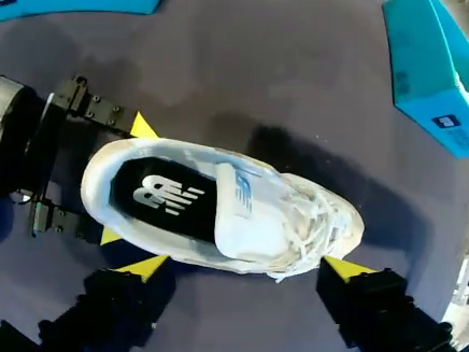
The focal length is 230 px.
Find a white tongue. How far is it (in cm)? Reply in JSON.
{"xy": [250, 216], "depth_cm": 13.7}
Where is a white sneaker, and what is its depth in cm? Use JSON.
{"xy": [202, 206], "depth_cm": 20.0}
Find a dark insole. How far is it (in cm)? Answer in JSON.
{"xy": [157, 191], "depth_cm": 18.5}
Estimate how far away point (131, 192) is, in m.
0.177
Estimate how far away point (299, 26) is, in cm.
27.7
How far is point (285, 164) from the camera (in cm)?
26.7
